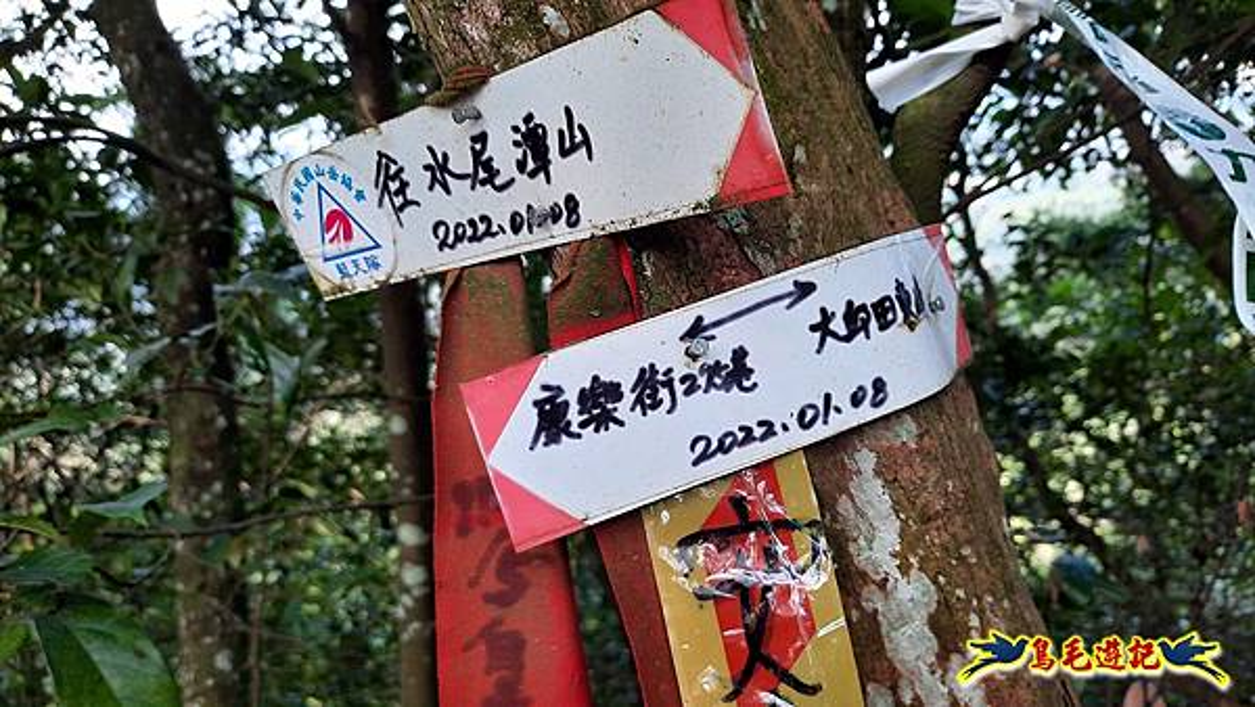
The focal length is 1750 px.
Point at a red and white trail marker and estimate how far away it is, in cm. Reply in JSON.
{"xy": [718, 383], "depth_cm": 92.4}
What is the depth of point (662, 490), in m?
0.921
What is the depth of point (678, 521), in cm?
92.6
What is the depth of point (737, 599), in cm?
92.0
